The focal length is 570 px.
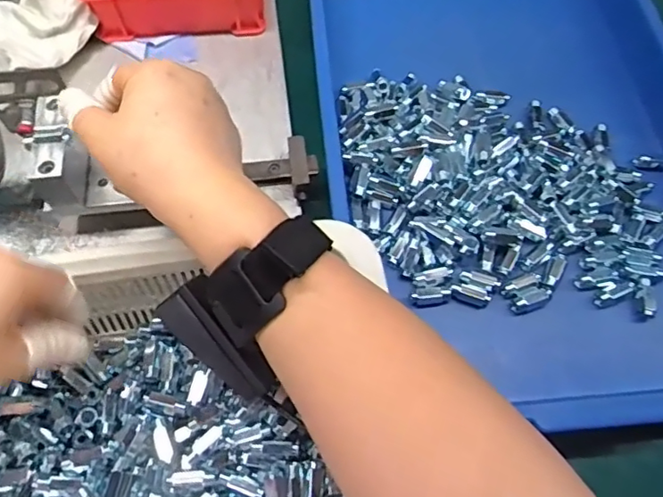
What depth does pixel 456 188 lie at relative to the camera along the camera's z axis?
0.422 metres

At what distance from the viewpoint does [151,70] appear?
0.278 meters

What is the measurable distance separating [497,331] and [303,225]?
195mm

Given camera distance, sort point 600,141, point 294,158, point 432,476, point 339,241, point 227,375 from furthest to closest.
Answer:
point 600,141
point 294,158
point 339,241
point 227,375
point 432,476

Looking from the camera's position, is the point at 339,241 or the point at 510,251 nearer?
the point at 339,241

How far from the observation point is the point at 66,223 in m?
0.393

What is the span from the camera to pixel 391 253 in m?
0.414

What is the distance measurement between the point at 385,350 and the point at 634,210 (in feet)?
0.958

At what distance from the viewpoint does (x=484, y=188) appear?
1.388 ft

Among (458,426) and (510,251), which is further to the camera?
(510,251)

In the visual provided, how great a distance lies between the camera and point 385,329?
0.811ft

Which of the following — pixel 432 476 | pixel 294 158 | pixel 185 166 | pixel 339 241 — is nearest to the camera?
pixel 432 476

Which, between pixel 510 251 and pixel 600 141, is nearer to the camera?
pixel 510 251

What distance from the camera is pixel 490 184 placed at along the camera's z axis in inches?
16.91

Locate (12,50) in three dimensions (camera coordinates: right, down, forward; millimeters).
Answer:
(-249, -155, 428)

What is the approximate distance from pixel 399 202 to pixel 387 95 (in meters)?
0.102

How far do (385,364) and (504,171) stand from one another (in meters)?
0.258

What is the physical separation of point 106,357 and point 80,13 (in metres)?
0.270

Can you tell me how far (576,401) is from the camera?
1.130 ft

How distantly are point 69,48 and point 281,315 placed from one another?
328 millimetres

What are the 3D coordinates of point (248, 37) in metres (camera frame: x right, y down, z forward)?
(-0.072, -0.184, 0.477)

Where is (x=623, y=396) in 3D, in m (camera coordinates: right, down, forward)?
(0.169, 0.085, 0.340)

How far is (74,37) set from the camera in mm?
442
